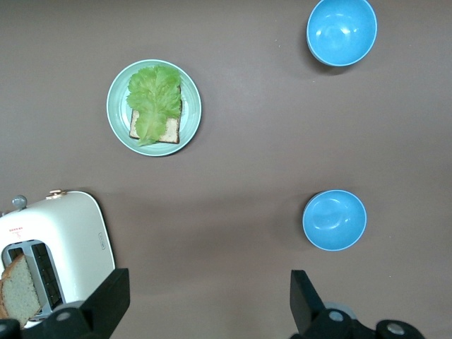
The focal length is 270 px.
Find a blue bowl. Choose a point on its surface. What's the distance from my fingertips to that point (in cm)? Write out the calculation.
Where the fingertips would meet: pixel (211, 276), depth: about 16.4 cm
Blue bowl: pixel (341, 32), depth: about 55.7 cm
Forward = object depth - fingertip depth = 55.7 - 16.4 = 39.3 cm
Right of the fingertips: about 24.3 cm
Down from the fingertips: about -35.1 cm
Straight-line distance = sqrt(forward^2 + right^2 + down^2) = sqrt(39.3^2 + 24.3^2 + (-35.1)^2) = 58.0 cm
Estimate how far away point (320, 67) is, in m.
0.575
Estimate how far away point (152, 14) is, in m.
0.563
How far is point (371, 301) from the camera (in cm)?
64.9
